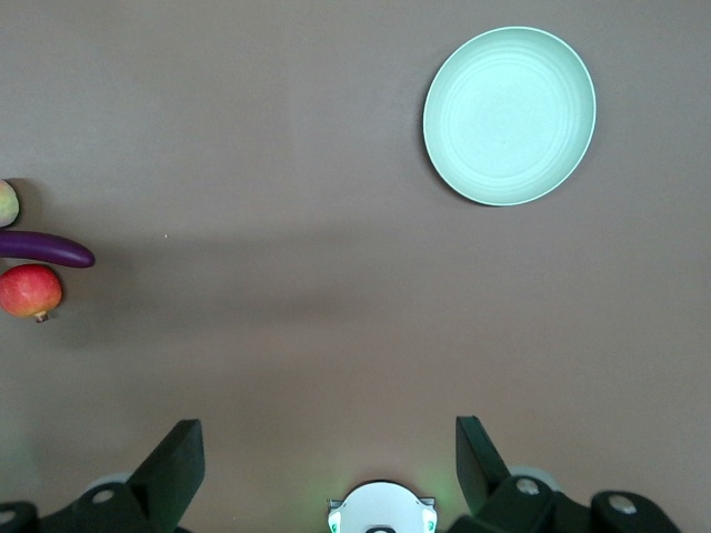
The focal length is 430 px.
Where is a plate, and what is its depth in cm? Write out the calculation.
Location: (509, 119)
Edge pixels: (509, 27), (509, 204)
Size in pixels = 204 − 27 = 177 px
Physical size ≈ 22.4 cm
Distance from the camera = focal length × physical size ÷ size in pixels = 430 × 22.4 ÷ 177 = 54.4 cm
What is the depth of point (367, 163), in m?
0.601
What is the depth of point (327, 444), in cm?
71.4
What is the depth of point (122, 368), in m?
0.697
